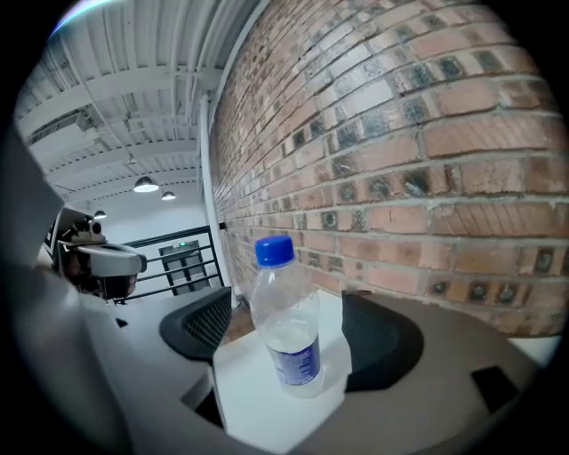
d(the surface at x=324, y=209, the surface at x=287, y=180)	174 mm.
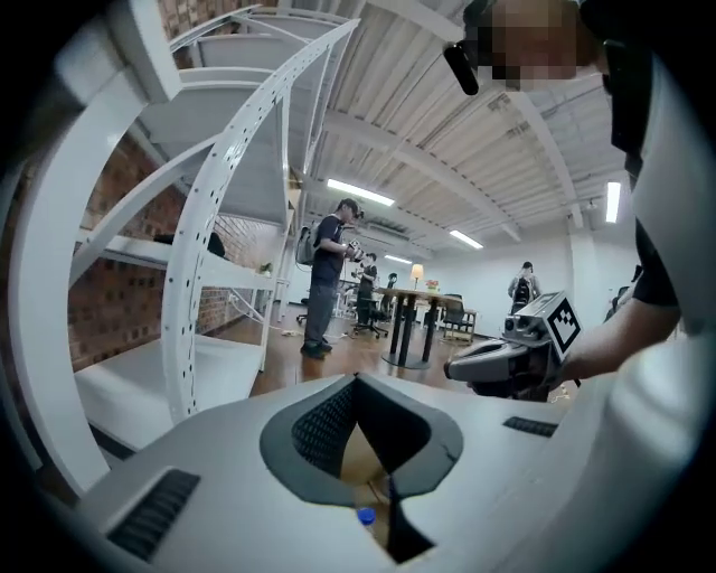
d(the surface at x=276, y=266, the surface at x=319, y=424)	1137 mm.
